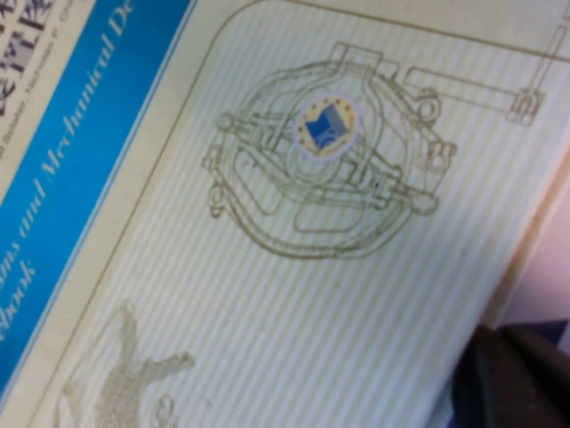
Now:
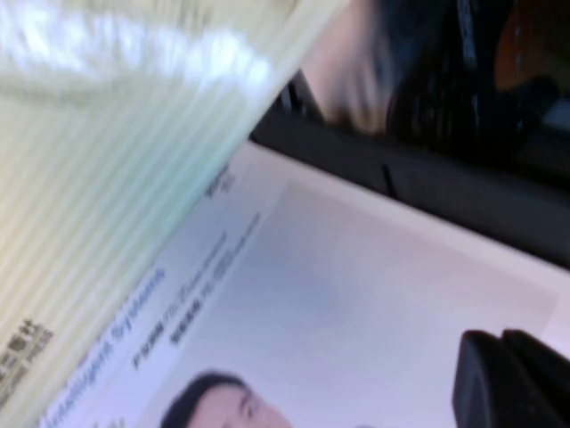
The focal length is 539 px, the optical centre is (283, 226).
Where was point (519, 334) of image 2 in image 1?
on the gripper
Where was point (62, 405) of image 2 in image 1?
out of view
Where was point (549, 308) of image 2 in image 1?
out of view
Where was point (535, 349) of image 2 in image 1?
on the gripper
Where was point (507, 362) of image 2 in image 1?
on the gripper
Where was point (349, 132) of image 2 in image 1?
out of view
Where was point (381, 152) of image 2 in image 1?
out of view
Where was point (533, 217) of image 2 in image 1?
out of view
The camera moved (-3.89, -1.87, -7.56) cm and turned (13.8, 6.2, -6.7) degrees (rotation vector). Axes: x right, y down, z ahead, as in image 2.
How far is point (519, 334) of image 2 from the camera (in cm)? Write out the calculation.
Match in image 1: it moves with the camera, so can't triangulate
Depth ≈ 11.2 cm
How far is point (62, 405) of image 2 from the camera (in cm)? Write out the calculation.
Match in image 1: out of view, so can't triangulate
Depth ≈ 26.8 cm
